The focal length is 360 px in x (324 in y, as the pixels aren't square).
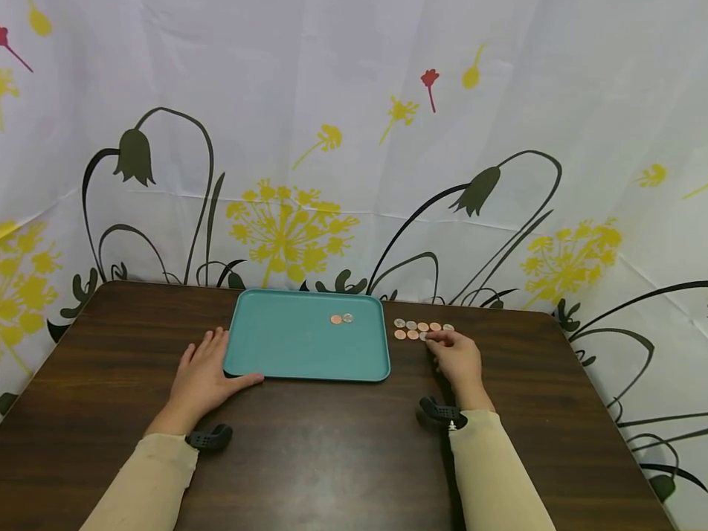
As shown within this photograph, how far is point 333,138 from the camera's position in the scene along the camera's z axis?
592 millimetres

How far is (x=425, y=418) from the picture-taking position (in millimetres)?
620

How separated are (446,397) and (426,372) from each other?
0.062m

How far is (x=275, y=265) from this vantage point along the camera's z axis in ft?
2.491

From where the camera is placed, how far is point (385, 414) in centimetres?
62.8

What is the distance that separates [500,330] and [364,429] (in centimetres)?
40.9

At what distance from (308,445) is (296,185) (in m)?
0.478

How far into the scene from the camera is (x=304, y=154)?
23.85 inches

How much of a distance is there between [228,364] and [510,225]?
60.4 centimetres

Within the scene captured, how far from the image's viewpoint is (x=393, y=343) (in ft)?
2.448

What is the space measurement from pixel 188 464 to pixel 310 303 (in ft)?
1.276

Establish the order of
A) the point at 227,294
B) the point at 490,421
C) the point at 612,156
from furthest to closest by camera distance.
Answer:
the point at 227,294, the point at 612,156, the point at 490,421

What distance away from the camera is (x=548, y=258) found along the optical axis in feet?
2.503

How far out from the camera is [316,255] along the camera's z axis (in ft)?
2.455

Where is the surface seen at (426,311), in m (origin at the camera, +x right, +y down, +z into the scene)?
(0.166, 0.117, 0.846)

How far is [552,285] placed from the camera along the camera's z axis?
0.826 metres

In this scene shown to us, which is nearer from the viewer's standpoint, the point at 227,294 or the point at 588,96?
the point at 588,96

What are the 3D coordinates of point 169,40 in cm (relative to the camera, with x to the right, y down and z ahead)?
(-25.3, -34.1, 48.4)

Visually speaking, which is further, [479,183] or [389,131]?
[479,183]

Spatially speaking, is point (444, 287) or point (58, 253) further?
point (444, 287)

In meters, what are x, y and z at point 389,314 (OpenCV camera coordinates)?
(0.078, 0.122, 0.813)

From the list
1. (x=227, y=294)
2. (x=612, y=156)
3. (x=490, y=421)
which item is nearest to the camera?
(x=490, y=421)

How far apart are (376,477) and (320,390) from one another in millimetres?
172
